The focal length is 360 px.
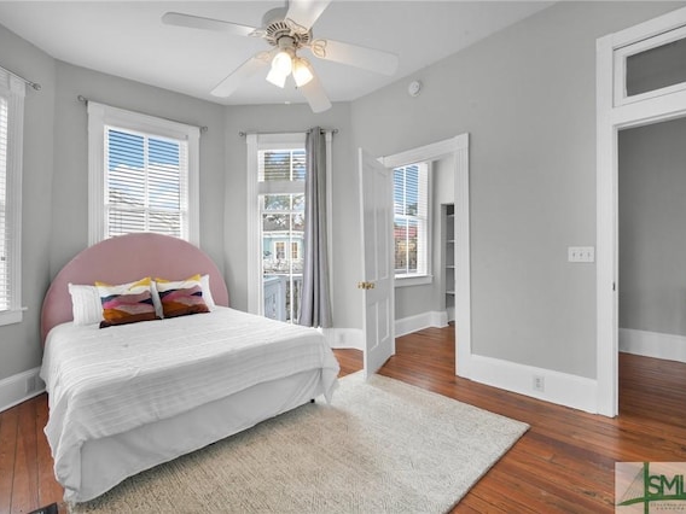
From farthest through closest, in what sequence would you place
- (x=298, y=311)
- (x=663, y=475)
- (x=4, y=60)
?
(x=298, y=311)
(x=4, y=60)
(x=663, y=475)

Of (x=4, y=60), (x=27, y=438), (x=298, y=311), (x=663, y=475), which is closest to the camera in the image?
(x=663, y=475)

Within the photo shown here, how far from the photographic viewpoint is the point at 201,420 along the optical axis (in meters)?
2.09

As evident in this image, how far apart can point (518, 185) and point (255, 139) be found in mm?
3049

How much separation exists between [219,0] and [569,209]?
2947 mm

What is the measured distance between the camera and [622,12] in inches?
92.8

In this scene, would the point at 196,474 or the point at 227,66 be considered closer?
the point at 196,474

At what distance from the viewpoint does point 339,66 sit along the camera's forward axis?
3.51 metres

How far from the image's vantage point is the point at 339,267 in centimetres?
445

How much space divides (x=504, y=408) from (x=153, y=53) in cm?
419

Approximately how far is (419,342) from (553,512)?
3.01 metres

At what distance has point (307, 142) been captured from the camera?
4315 millimetres

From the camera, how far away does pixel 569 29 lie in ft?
8.51

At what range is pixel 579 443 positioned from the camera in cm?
212

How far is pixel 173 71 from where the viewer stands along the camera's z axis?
3.62 metres

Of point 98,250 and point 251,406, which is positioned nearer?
point 251,406

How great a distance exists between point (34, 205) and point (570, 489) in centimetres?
426

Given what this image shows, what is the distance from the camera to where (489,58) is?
3.05 metres

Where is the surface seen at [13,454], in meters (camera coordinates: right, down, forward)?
(-1.95, 1.17, 2.18)

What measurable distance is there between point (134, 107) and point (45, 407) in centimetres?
290

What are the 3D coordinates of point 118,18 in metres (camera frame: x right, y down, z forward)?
(-1.71, -1.82, 2.79)

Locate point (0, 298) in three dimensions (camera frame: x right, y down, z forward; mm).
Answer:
(-2670, 326, 2882)
